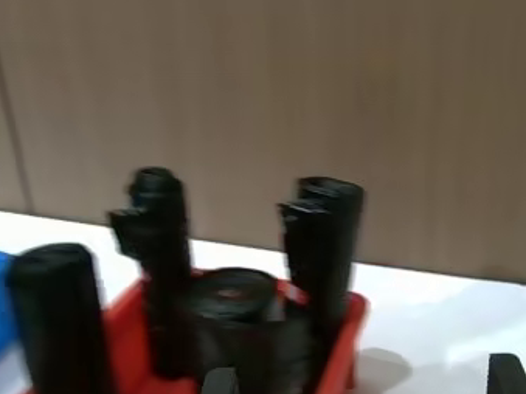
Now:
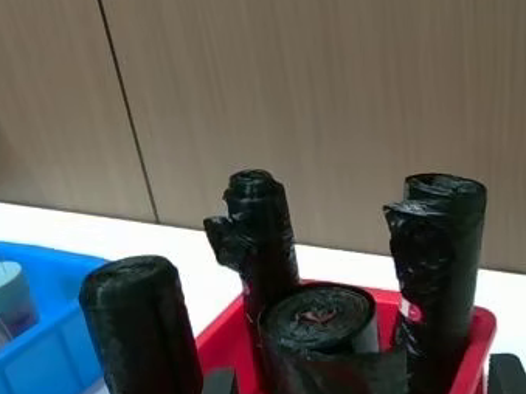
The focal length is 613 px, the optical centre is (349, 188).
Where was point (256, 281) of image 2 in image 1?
[156, 269]
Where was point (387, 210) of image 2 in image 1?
[281, 207]
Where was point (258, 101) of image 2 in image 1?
[147, 99]
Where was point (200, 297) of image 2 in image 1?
hidden
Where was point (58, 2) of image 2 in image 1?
out of view
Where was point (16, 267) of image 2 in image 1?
out of view
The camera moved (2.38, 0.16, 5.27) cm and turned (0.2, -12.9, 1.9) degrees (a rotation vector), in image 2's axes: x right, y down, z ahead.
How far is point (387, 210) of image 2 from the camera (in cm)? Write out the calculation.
Same point in image 1: (281, 207)
Lens distortion: small
Without the rotation = (281, 207) rotated by (-0.2, 12.9, -1.9) degrees = (420, 209)
Disparity in x = 420 - 387 = 33 px
Pixels from centre = 420 - 349 = 71 px
Depth = (focal length * move right - pixels from centre * move ahead) / disparity = (613 * 2.38 - 71 * 5.27) / 33 = (1458.94 - 374.17) / 33 = 1084.77 / 33 = 32.9 cm
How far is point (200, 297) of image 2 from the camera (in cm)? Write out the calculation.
Same point in image 1: hidden, so can't triangulate
Estimated depth ~ 57.3 cm
